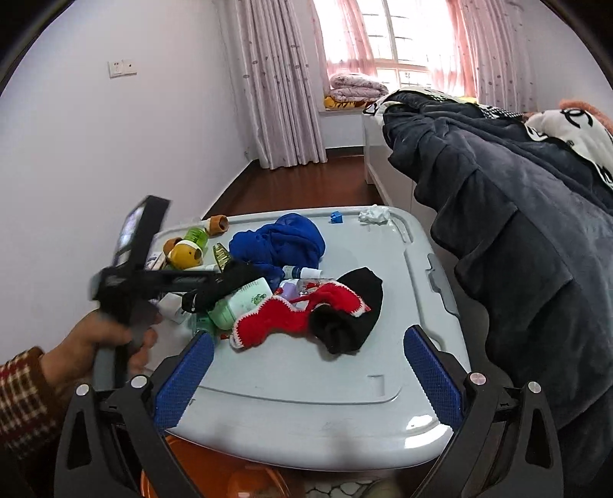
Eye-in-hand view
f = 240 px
pixel [211, 140] observed depth - 49.7 inches
farther one between pixel [395, 82] and pixel [140, 368] - pixel [395, 82]
est. distance pixel [326, 251] to pixel [446, 267] - 8.2 inches
pixel [252, 424] depth from viewpoint - 7.8 inches
sensor-to-pixel [326, 251] distance - 15.5 inches
pixel [368, 96]/pixel [446, 267] farther from lens - pixel [368, 96]
